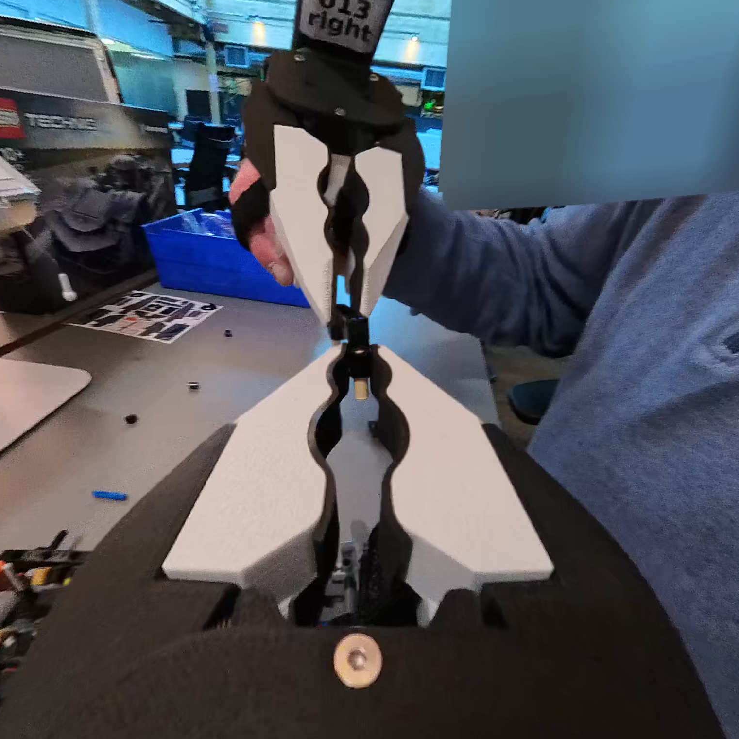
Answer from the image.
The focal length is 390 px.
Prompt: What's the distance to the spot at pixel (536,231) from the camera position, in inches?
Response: Its depth is about 16.4 in.

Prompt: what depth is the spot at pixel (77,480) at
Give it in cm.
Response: It's about 30.7 cm away.

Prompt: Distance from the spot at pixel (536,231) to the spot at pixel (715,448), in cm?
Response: Roughly 28.2 cm.

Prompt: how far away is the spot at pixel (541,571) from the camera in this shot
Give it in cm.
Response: Depth: 6.2 cm.

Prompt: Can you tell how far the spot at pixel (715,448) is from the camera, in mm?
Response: Depth: 201 mm.

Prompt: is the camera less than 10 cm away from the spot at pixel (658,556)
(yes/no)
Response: No.

